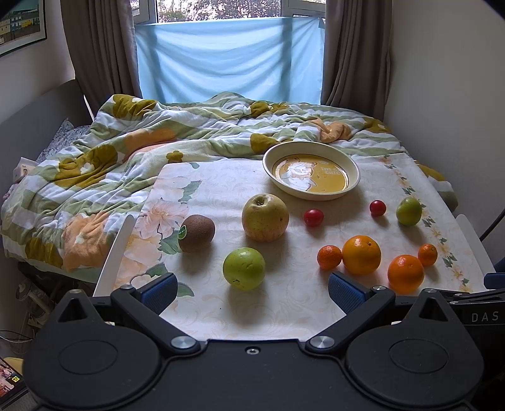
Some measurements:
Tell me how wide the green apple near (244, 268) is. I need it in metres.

approximately 0.051 m

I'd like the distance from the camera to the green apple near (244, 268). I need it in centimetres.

approximately 26.6 cm

